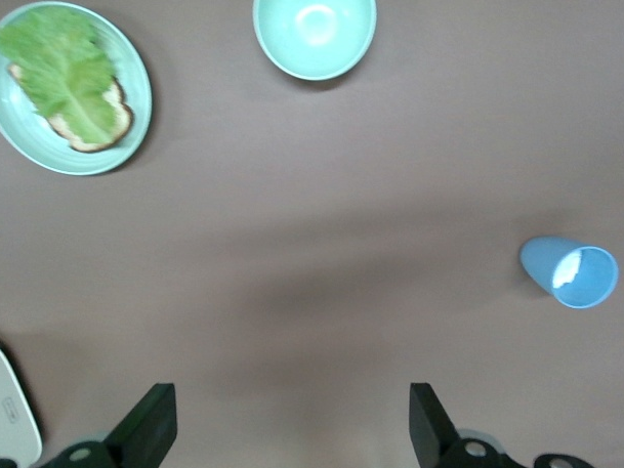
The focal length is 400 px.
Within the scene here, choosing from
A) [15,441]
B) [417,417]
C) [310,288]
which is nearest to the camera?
[417,417]

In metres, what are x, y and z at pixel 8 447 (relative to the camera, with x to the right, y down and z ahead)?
(-0.469, 0.330, 0.612)

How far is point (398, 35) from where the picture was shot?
1.613ft

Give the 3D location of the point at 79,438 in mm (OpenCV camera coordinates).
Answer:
(-374, 329, 632)

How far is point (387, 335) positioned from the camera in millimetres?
586

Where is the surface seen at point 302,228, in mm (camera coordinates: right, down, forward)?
(-13, -7, 549)

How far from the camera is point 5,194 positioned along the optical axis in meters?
0.540

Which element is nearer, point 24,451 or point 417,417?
point 417,417

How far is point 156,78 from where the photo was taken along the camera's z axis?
0.506 m

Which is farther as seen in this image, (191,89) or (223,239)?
(223,239)

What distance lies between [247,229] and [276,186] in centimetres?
7.2

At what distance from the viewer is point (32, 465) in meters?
0.627

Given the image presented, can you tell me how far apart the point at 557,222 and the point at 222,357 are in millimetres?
522

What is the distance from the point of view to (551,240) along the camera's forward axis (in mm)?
514

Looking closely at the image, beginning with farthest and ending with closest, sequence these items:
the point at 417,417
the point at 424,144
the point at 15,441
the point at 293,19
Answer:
the point at 15,441 → the point at 424,144 → the point at 293,19 → the point at 417,417

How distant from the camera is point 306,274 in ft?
1.852

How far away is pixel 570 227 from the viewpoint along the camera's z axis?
0.547m

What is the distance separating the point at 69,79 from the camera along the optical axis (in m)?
0.476

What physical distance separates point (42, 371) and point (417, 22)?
72.6 cm

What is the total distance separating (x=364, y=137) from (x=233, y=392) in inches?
16.83

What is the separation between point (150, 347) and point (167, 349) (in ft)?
0.086

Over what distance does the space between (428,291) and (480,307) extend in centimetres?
8.2

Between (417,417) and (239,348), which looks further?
(239,348)
